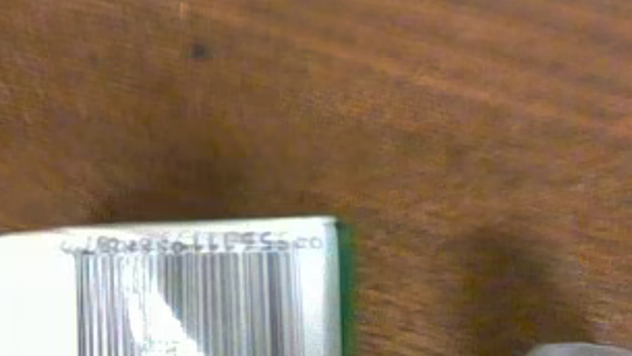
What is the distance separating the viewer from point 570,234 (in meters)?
0.13

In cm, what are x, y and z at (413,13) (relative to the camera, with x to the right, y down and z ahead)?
(1.8, -3.1, 13.8)

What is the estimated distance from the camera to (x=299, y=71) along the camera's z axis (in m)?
0.13

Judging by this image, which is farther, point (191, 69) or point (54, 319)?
point (191, 69)

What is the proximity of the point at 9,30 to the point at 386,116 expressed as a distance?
0.08 m

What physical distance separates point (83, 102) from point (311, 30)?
0.05 m

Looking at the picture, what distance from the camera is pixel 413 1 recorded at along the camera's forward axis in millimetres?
138

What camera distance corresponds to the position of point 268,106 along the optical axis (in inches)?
5.13

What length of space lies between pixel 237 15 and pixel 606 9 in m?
0.07

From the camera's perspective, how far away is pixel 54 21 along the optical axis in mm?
132

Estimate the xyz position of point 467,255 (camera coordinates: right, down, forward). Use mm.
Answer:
(26, 14, 125)

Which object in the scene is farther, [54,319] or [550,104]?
[550,104]

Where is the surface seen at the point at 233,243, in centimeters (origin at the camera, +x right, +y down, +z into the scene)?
(-0.9, 0.7, 7.5)

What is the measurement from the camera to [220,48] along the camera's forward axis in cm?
13.3

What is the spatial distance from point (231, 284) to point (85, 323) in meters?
0.02

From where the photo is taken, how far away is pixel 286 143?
0.422 ft

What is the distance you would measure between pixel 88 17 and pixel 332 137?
0.180 feet

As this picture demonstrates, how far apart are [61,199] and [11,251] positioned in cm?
5.2

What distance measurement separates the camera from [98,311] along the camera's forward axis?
0.07m

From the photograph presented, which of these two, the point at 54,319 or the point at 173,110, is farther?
the point at 173,110

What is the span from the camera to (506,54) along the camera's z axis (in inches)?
5.38
